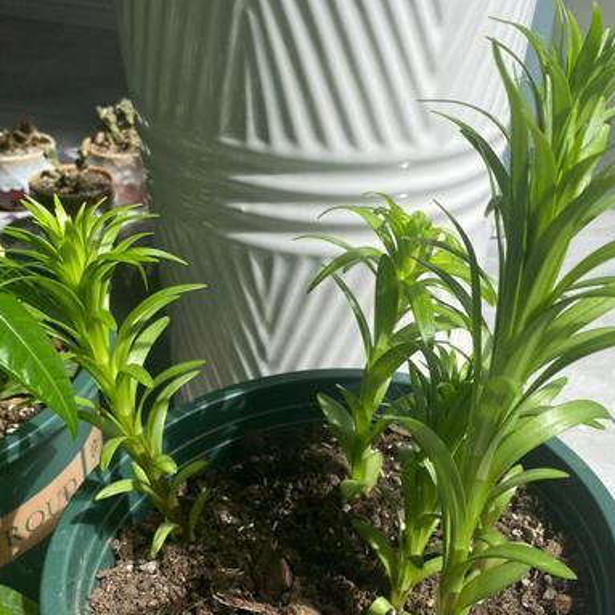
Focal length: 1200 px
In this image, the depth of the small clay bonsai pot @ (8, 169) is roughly 93.4 cm.
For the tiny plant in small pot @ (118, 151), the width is 4.7 cm.
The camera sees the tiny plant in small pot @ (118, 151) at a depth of 95.5 cm.
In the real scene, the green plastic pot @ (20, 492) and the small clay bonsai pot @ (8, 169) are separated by 47.7 cm, point to point.
